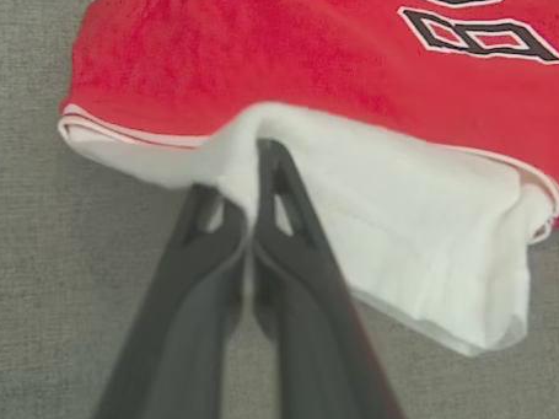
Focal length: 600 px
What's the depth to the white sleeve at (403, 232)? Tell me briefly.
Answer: Seen from the camera, the white sleeve at (403, 232) lies at a depth of 16.5 cm.
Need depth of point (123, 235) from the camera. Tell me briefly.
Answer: Seen from the camera, point (123, 235) lies at a depth of 22.4 cm.
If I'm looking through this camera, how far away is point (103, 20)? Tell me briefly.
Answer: The camera is separated from point (103, 20) by 21.7 cm.
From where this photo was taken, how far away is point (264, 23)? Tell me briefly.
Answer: Looking through the camera, point (264, 23) is about 22.4 cm away.
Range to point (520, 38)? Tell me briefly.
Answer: Relative to the camera, point (520, 38) sits at a depth of 27.3 cm.
